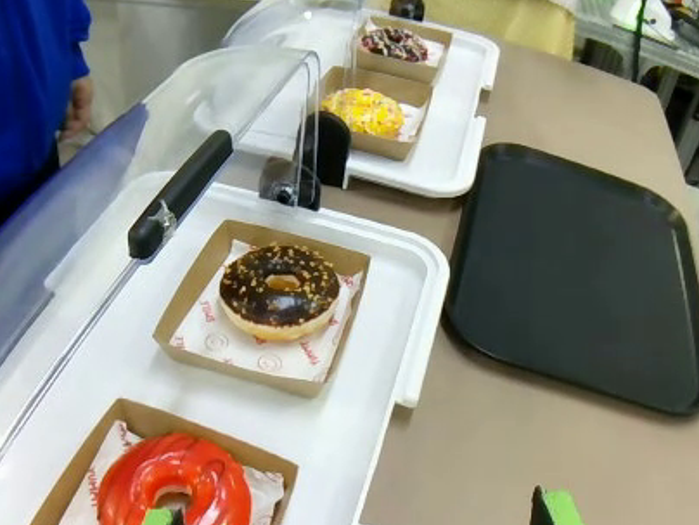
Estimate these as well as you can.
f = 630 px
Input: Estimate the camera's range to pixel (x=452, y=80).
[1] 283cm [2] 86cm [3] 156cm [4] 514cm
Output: 2
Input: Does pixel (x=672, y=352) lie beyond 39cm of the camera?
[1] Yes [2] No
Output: 1
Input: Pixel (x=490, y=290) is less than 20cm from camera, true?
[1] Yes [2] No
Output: 2
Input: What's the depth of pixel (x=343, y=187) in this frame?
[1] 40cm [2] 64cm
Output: 2
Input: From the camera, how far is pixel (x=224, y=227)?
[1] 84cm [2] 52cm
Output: 2
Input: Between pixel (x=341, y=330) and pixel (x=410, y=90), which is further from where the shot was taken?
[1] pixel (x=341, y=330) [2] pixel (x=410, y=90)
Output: 2
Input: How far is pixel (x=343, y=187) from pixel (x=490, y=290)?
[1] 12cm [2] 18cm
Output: 2
